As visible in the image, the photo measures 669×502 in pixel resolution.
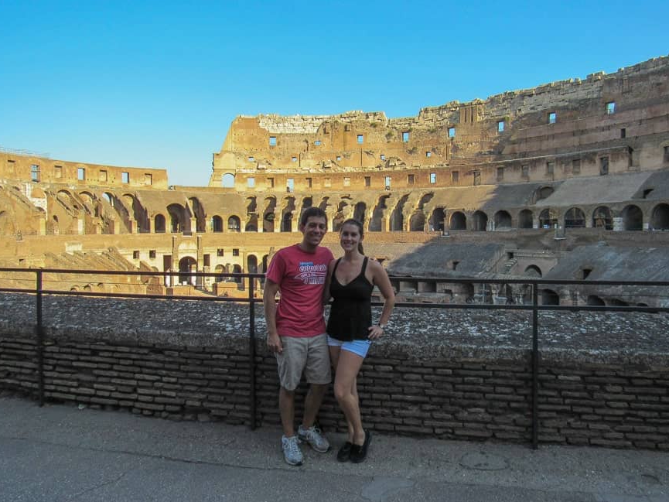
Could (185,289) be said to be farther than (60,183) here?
No

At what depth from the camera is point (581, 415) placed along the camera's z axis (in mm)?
3613

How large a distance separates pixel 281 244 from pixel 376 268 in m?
34.3

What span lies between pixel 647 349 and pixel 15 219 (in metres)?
34.3

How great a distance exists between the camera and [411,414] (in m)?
3.81

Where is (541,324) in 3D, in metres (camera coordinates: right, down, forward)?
(2.17, 0.77, 4.57)

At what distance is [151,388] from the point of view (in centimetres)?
431

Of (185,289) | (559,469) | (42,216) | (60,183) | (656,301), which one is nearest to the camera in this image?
(559,469)

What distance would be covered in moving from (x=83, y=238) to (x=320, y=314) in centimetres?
3157

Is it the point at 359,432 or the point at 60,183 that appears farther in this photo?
the point at 60,183

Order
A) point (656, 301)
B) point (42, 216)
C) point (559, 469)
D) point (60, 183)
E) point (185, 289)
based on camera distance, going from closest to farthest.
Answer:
1. point (559, 469)
2. point (656, 301)
3. point (185, 289)
4. point (42, 216)
5. point (60, 183)

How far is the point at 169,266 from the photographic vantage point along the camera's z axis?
36141 millimetres

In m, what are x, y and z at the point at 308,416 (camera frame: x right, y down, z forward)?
(-0.22, 1.38, 3.65)

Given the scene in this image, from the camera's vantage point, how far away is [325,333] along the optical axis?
11.9 ft

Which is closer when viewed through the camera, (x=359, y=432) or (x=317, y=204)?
(x=359, y=432)

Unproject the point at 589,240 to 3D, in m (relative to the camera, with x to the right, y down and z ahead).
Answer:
(14.56, -0.58, 24.73)

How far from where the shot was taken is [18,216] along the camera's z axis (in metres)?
29.1

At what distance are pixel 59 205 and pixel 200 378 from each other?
35.8 metres

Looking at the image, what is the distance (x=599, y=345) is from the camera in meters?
3.76

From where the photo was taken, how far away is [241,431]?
399 centimetres

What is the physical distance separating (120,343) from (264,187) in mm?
40664

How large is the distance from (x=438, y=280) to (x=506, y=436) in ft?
4.67

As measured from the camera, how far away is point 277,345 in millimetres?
3482
